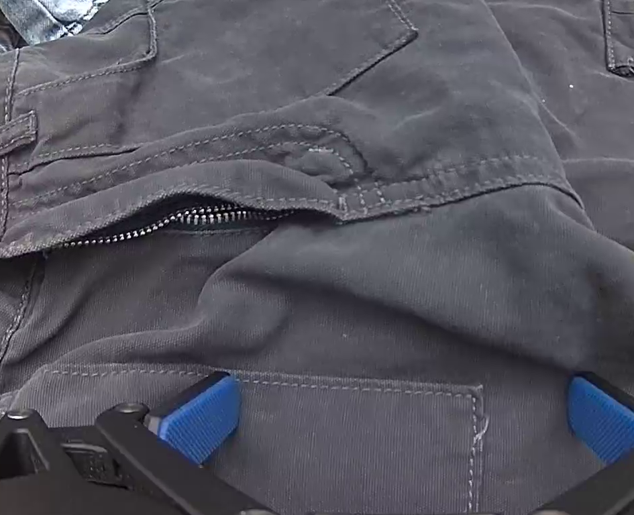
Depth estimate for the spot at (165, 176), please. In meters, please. Its depth is about 0.150 meters.
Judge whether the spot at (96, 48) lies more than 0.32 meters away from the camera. no
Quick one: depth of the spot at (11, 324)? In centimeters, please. Roughly 14.3 centimeters.
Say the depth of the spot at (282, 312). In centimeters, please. 14.8 centimeters or so.
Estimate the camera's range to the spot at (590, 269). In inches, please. The depth is 4.5 inches.
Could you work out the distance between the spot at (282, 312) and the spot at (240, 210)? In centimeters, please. About 3.6 centimeters, straight-line.
